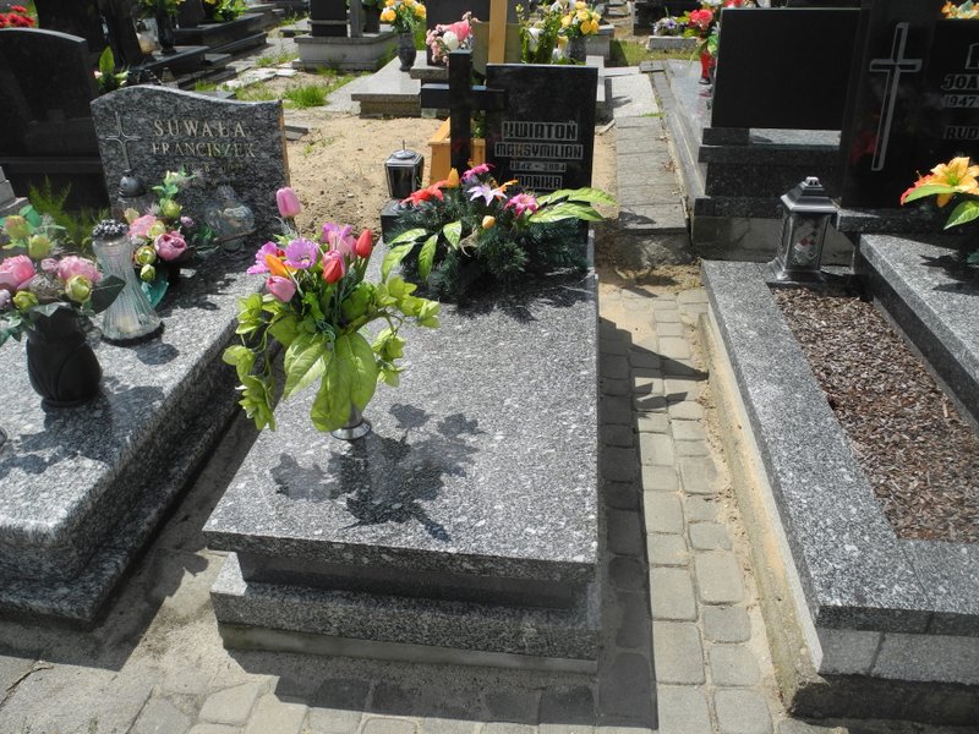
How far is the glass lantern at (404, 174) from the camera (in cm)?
321.6
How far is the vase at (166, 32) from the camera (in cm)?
670.0
